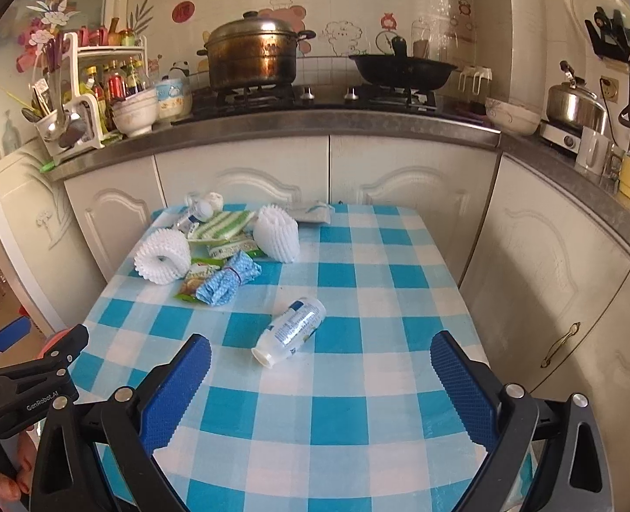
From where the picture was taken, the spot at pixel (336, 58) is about 0.807 metres away.
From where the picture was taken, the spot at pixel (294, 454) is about 0.201 metres away.
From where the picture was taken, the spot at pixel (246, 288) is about 0.382 metres away.
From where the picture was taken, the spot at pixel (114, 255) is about 0.703 metres away.
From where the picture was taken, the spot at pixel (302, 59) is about 0.813 metres away.
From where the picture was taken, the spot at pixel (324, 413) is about 0.237 metres away.
